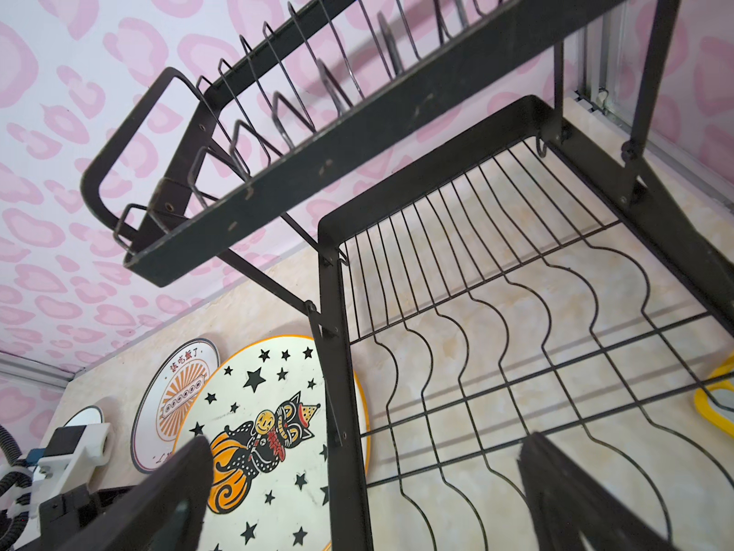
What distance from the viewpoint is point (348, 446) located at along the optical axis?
257 mm

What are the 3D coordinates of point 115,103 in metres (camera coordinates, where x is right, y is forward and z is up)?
(-0.303, 0.369, 0.195)

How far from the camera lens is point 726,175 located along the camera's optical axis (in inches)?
12.08

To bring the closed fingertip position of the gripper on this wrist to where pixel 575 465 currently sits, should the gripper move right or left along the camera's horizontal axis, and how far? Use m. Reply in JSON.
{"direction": "right", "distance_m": 0.054}

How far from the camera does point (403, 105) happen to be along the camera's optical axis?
0.104m

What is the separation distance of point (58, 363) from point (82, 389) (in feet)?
0.452

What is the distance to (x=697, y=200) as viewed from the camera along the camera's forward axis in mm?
265

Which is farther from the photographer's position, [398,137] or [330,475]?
[330,475]

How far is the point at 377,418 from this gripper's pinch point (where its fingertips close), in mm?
225

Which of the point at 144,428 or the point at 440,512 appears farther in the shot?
the point at 144,428

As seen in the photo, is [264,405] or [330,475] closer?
[330,475]

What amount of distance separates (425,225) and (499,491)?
10.45 inches

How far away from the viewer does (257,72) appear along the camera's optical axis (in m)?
0.263

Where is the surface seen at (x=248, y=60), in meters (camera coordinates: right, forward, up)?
(-0.097, 0.253, 0.165)

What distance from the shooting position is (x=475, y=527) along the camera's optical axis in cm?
22.1

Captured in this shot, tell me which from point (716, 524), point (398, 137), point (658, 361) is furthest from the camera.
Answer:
point (658, 361)

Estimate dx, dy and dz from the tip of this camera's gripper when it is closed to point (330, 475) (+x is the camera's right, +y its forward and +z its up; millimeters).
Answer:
(-25, 130, -86)

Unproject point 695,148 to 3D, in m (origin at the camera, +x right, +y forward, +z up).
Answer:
(0.345, 0.328, 0.125)

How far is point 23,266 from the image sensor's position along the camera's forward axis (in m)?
0.513

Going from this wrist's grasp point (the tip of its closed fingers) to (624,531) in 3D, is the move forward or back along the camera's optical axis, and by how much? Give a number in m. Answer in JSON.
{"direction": "back", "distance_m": 0.035}

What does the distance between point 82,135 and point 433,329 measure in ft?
1.602

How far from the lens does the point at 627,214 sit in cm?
24.3

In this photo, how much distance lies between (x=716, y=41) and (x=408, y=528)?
18.27 inches

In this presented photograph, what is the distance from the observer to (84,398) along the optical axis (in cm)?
63.2

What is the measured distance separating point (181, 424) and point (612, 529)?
0.513m

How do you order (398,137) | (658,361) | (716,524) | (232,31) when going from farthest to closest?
(232,31) > (658,361) > (716,524) > (398,137)

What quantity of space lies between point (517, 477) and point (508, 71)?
0.242m
